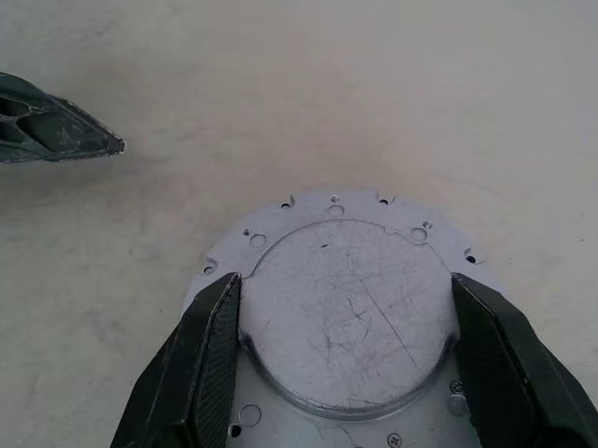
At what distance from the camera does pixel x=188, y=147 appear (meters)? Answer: Approx. 0.173 m.
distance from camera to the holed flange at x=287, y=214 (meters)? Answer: Approx. 0.119 m.
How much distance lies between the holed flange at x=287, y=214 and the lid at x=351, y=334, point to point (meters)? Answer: Approx. 0.042 m.
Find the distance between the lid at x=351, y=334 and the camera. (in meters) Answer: Approx. 0.093 m.
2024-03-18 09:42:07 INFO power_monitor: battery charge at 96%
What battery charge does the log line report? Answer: The log line reports a battery charge of 96%.
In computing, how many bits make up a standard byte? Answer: Eight bits
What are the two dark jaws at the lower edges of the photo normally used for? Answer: Gripping and holding objects
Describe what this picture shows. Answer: Two dark gripper jaws are on either side of a scratched, round silvery metal piece with a rim of small holes, above a plain pale surface, with a dark pointed object at the left edge.
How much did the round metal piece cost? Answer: I can't tell its price from the photo.
